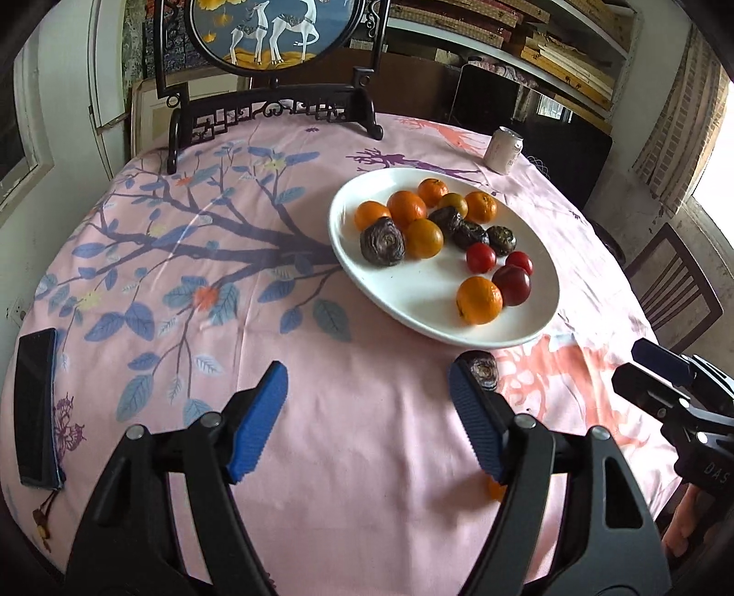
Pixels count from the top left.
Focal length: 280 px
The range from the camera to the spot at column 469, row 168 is 45.5 centimeters.
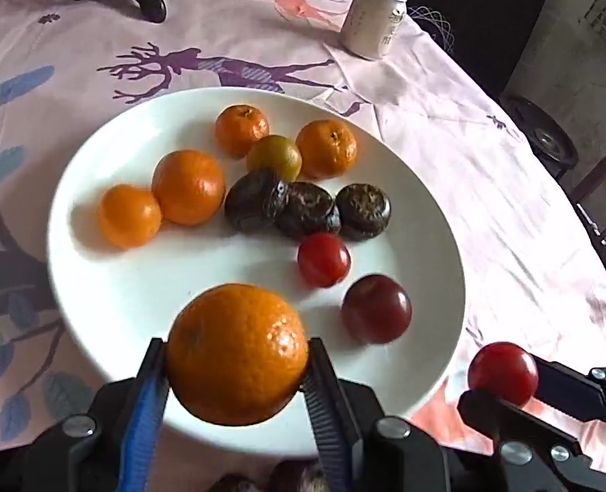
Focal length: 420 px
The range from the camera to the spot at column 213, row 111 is 29.0 centimeters.
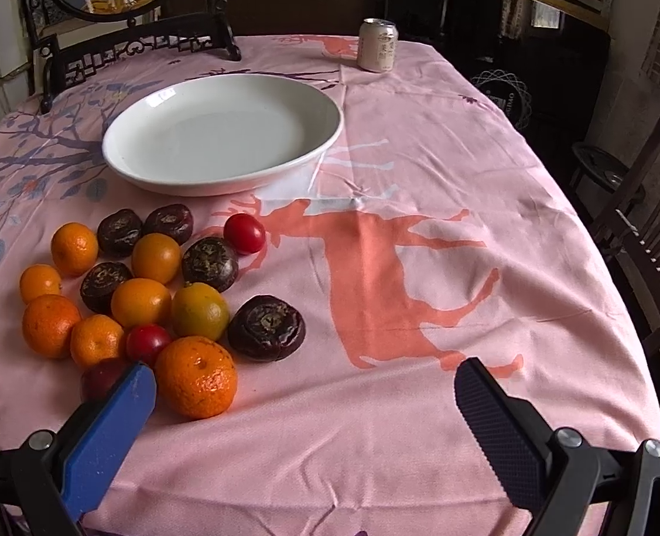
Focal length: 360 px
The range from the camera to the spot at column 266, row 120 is 38.8 centimeters.
